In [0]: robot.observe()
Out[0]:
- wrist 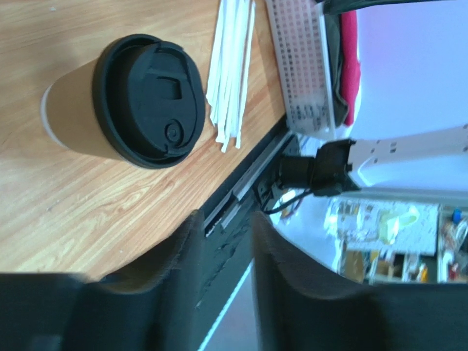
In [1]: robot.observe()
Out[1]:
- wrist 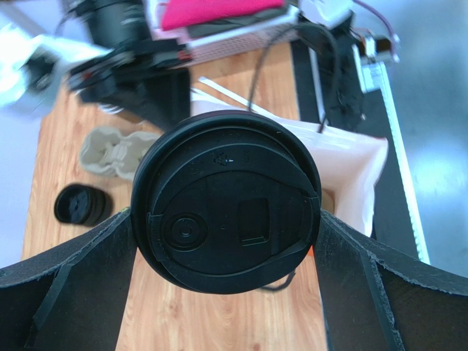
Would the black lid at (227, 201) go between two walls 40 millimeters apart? No
